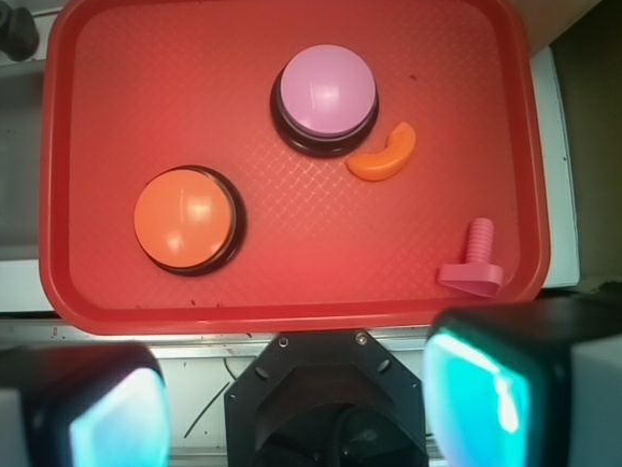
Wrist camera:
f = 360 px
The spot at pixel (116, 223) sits 0.279 metres from the camera.
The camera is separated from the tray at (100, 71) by 0.286 metres.
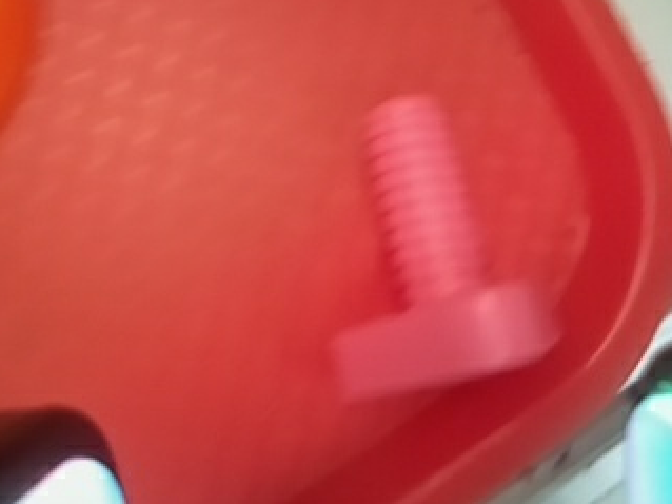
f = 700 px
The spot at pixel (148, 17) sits 0.148 metres from the camera.
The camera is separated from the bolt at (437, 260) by 0.137 metres.
